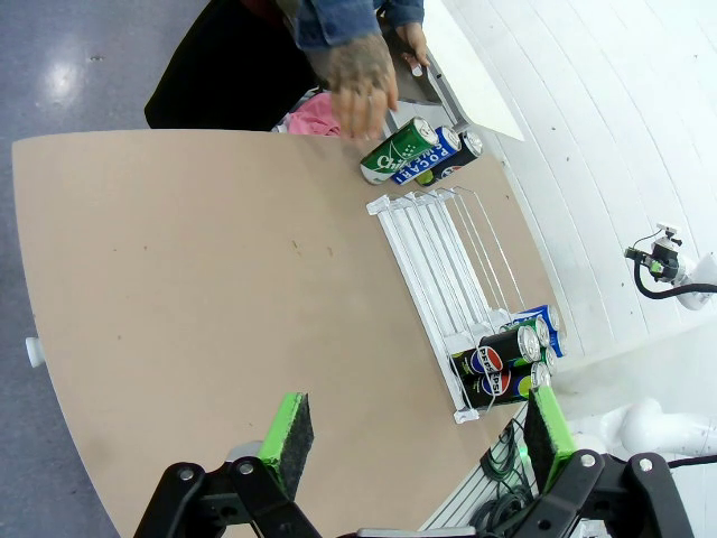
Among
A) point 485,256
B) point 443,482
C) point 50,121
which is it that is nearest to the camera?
point 443,482

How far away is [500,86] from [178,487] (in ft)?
7.629

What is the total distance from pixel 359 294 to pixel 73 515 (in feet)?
3.446

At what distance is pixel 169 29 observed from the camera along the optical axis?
151.6cm

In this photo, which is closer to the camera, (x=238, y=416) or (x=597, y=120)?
(x=238, y=416)

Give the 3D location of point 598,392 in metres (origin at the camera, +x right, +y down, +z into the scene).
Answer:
(1.320, 0.653, 1.883)

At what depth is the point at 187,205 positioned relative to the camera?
419 mm

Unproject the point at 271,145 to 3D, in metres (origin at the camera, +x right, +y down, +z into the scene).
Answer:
(-0.118, -0.176, 0.534)

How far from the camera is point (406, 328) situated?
599 millimetres

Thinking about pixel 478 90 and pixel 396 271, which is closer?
pixel 396 271

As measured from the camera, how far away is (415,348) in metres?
0.601

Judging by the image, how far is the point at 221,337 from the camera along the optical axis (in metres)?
0.398

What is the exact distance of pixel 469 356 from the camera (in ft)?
1.955

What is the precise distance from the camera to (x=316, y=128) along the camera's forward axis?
5.607ft

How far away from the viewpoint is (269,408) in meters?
0.409

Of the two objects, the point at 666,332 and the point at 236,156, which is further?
the point at 666,332

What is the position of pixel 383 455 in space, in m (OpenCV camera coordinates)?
(0.034, 0.236, 0.490)

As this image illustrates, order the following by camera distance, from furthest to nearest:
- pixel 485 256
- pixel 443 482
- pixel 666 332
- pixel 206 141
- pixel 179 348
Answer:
pixel 666 332, pixel 485 256, pixel 443 482, pixel 206 141, pixel 179 348

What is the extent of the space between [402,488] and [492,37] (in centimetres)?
226.8

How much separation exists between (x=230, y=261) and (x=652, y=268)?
94.3 centimetres

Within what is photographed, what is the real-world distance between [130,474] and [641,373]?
2235 millimetres

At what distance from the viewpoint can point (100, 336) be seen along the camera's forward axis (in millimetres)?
313

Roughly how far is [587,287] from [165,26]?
2443 mm
